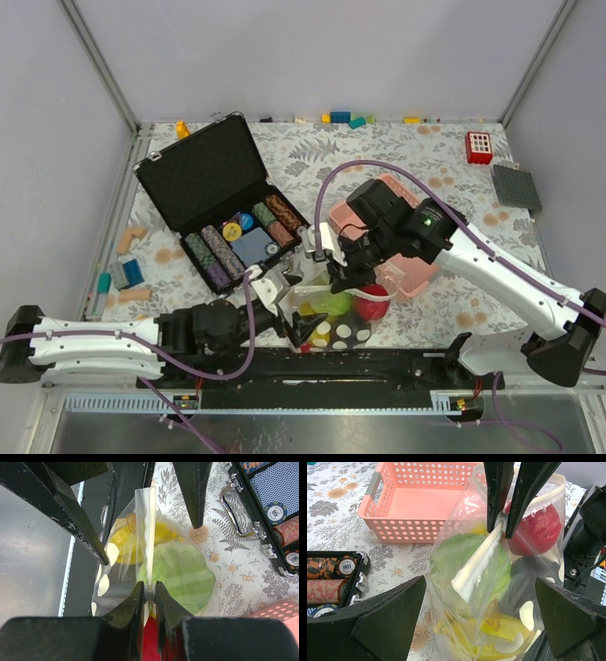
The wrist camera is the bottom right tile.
Can you tell me the distance from the gripper's fingers to the pale green cabbage at pixel column 453, row 551?
(A) 2.1cm
(B) 8.5cm
(C) 5.3cm
(D) 3.3cm
C
Is the red apple at pixel column 539, row 531 still farther away than 9.8cm along the line the tool tip is pointing?
(A) Yes
(B) No
B
sideways move needed to align with the red apple at pixel column 539, row 531?
(A) left: 5.6cm
(B) right: 5.6cm
B
